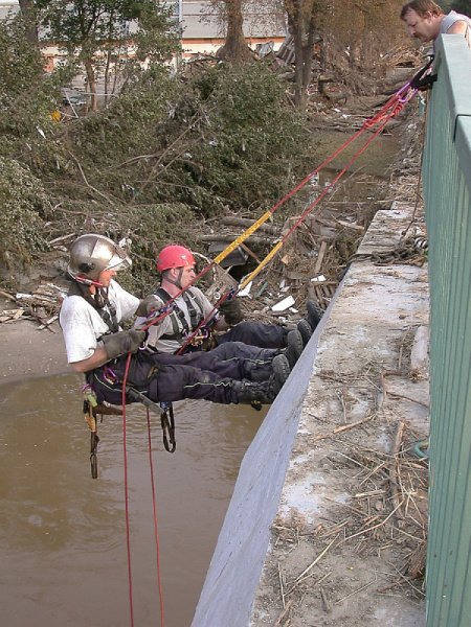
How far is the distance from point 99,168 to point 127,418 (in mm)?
7752

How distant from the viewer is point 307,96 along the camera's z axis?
2714 cm

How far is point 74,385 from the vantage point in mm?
12742

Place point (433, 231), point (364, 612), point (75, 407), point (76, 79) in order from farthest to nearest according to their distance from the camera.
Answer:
point (76, 79) → point (75, 407) → point (433, 231) → point (364, 612)

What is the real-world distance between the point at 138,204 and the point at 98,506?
901 centimetres

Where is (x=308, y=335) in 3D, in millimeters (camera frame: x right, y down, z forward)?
(624, 193, 6785)

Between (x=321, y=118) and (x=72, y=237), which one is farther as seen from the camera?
(x=321, y=118)

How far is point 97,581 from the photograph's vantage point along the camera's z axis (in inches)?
337

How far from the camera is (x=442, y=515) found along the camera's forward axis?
8.57 ft

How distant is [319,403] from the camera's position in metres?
4.90

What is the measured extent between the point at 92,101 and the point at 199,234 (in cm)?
567

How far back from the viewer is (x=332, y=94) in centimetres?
3059

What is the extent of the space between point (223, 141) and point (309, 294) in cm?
550

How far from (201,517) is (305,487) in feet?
19.1

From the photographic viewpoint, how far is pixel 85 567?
8805mm

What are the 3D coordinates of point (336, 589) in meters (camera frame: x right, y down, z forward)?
(0.43, 1.17, 3.35)

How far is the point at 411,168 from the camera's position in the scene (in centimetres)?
1391

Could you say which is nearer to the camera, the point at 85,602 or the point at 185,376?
the point at 185,376

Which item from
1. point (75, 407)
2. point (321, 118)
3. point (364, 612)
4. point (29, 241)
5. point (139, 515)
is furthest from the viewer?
point (321, 118)

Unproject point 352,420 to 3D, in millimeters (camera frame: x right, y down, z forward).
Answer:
(691, 635, 4680)

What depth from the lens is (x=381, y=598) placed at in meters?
3.26

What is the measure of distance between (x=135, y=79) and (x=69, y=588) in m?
12.6

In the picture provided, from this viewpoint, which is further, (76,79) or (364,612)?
(76,79)
